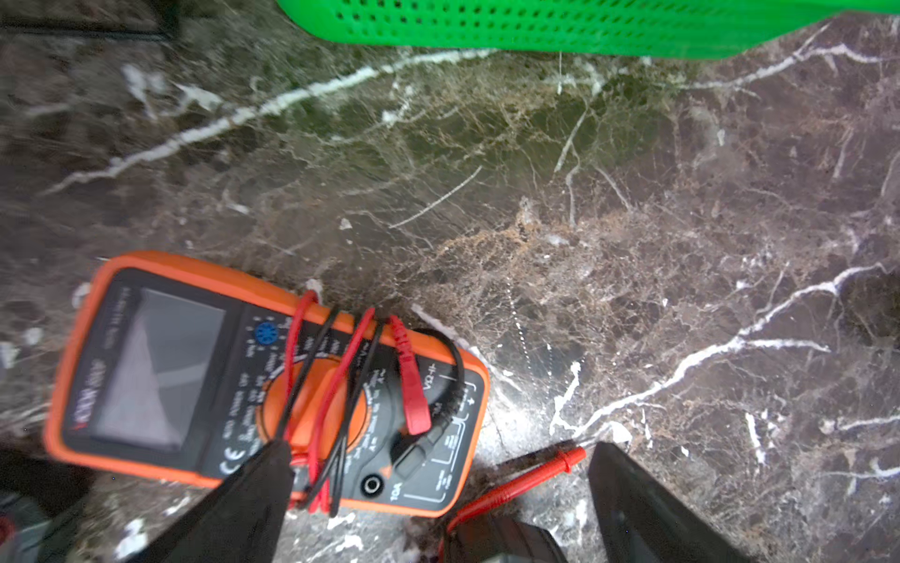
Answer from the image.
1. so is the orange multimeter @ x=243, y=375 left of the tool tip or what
Yes
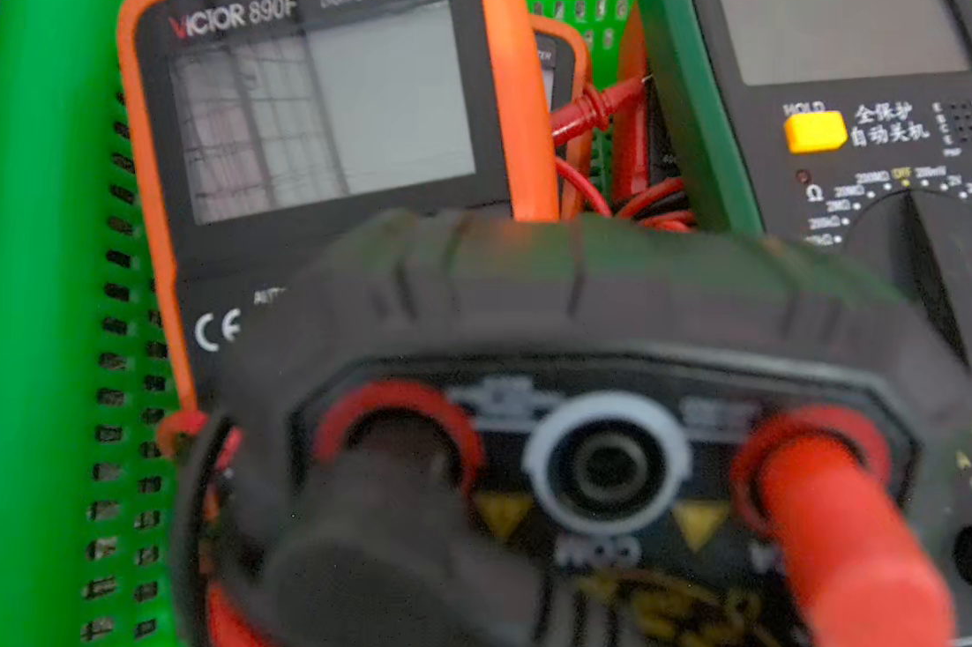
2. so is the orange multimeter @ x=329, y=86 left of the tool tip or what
Yes
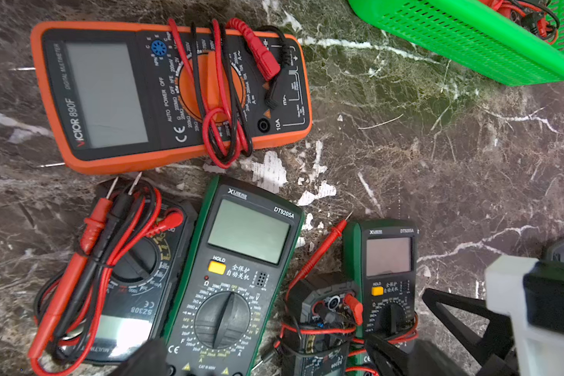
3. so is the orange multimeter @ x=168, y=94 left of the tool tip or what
Yes
